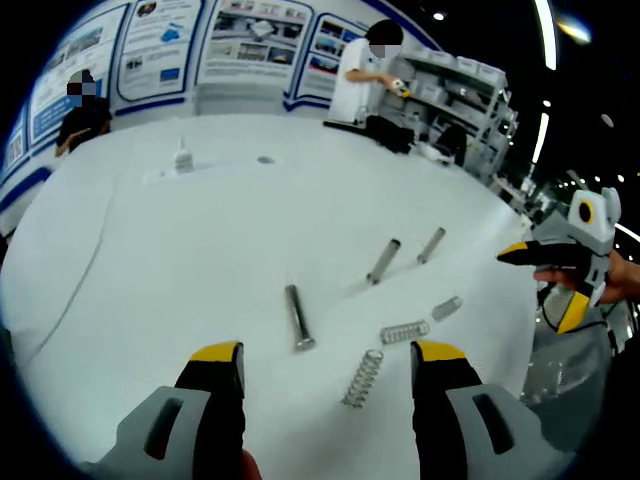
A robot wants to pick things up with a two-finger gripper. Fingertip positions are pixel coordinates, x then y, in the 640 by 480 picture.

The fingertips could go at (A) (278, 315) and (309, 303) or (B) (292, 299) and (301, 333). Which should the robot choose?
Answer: A

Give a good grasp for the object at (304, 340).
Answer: [[277, 320], [314, 311]]

